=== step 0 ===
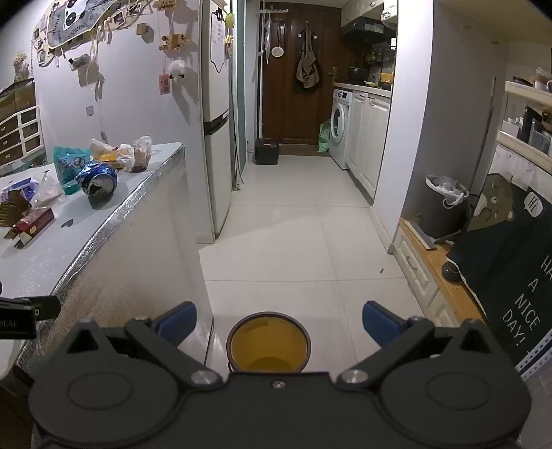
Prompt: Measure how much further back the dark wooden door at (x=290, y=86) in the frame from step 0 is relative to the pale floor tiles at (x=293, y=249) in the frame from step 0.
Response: 1.24 metres

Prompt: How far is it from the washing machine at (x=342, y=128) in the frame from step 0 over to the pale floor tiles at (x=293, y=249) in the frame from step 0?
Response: 1.60 metres

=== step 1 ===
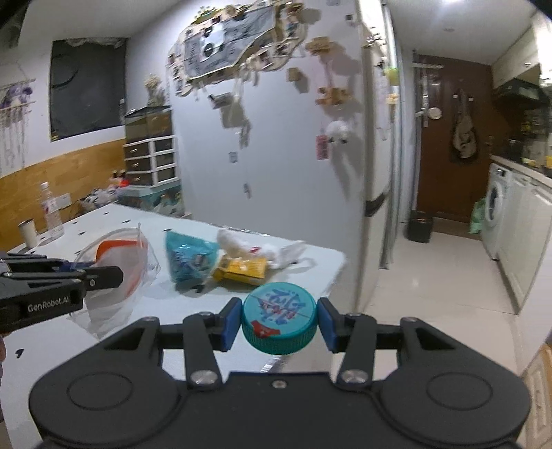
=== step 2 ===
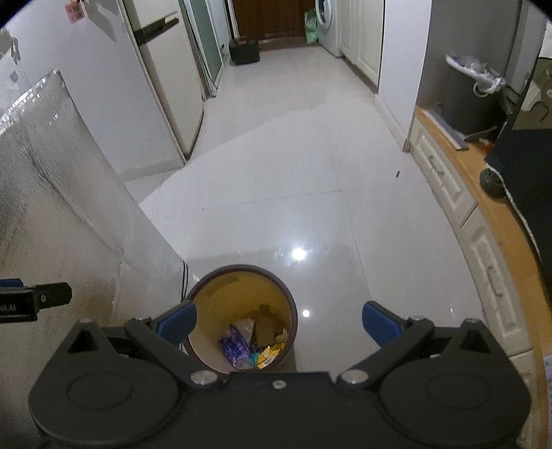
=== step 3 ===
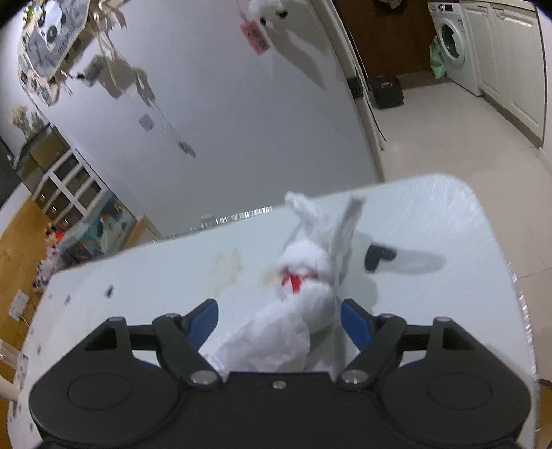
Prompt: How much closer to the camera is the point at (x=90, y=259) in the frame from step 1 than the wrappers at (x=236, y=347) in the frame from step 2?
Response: 0.47 metres

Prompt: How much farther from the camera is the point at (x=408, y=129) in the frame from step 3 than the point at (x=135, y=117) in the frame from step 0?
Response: 0.48 metres

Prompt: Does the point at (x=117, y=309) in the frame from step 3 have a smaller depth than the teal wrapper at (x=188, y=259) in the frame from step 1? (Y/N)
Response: Y

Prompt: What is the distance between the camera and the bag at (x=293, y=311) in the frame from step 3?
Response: 0.12 metres

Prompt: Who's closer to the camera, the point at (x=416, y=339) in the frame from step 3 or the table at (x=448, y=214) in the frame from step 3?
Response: the point at (x=416, y=339) in the frame from step 3

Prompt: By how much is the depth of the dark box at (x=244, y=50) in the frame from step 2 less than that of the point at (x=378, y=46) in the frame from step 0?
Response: 0.40 metres

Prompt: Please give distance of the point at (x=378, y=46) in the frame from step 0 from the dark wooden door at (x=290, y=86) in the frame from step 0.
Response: 1.21 metres

